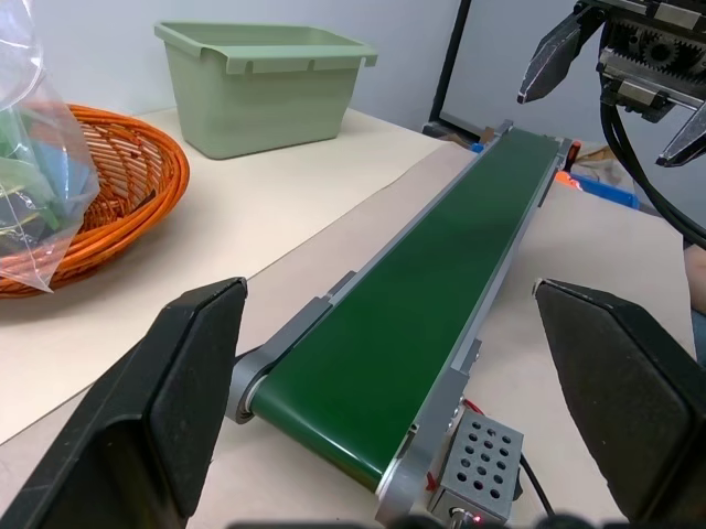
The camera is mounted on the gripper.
The camera is separated from the surface at (608,362) by 2.9 in.
The camera is separated from the surface at (221,295) by 3.4 in.
Between the surface at (407,246) and the surface at (357,445), the greater distance from the camera belongs to the surface at (407,246).
